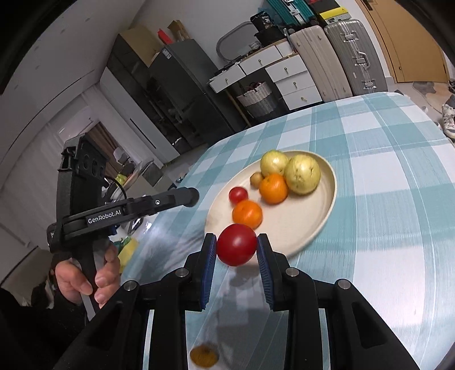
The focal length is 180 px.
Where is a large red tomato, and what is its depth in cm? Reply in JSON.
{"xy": [237, 242], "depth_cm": 11.1}
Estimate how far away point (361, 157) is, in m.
0.195
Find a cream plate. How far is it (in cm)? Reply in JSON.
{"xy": [293, 222], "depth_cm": 19.5}
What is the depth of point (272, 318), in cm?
13.1
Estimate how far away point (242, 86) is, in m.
1.556
